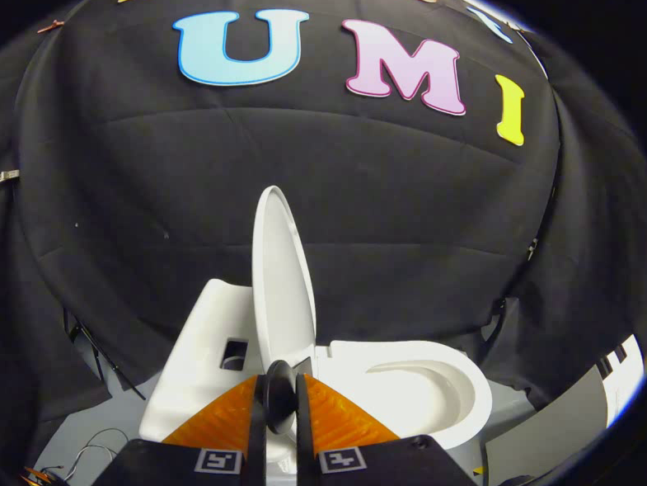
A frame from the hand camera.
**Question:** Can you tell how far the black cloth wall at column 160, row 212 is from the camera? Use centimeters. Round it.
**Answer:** ~59 cm

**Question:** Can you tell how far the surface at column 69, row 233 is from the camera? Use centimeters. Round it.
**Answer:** ~52 cm

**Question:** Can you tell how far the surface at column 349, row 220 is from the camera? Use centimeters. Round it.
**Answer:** ~73 cm

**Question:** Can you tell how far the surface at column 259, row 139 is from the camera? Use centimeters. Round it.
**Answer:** ~58 cm

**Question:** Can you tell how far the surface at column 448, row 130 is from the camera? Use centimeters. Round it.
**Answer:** ~66 cm

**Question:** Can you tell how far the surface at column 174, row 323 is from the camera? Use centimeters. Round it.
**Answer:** ~76 cm

